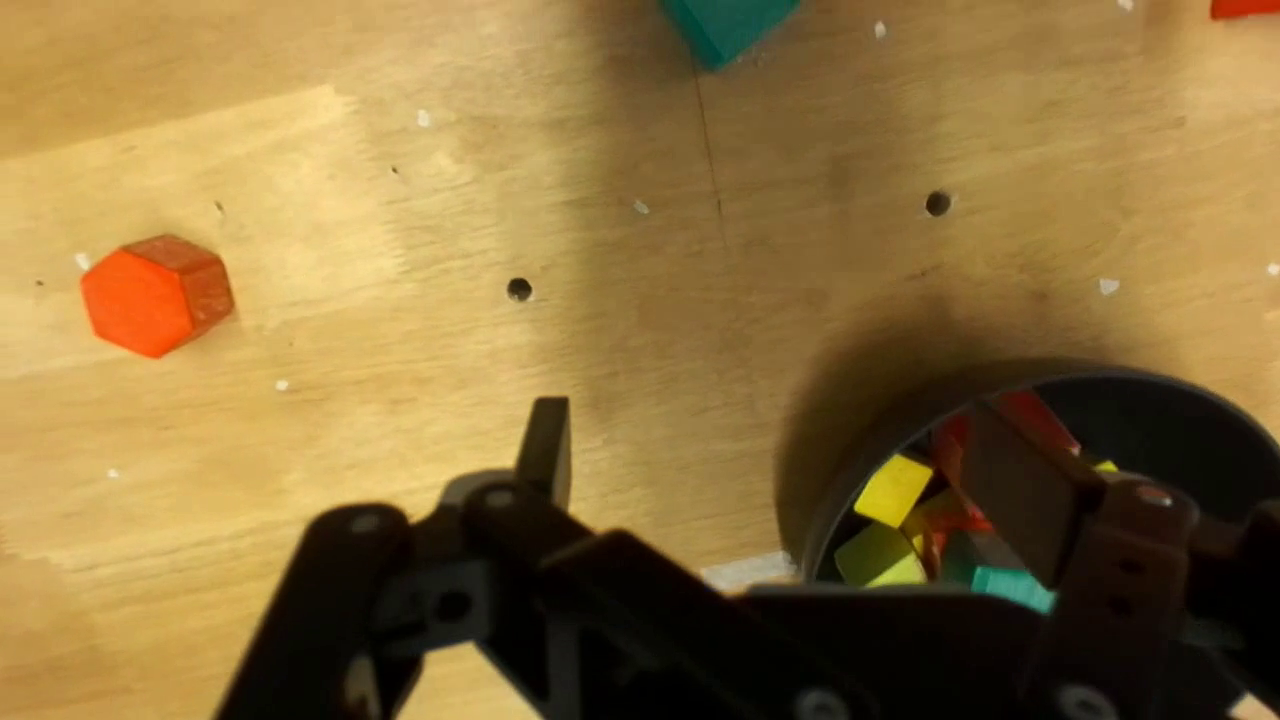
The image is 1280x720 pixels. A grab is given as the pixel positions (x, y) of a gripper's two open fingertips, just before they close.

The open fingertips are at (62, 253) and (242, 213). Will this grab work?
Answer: No

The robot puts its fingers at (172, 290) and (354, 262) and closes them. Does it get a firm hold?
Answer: No

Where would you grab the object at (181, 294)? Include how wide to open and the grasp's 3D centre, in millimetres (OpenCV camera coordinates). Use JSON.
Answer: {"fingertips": [[131, 213], [218, 361]], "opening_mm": 59, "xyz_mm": [-172, -28, 270]}

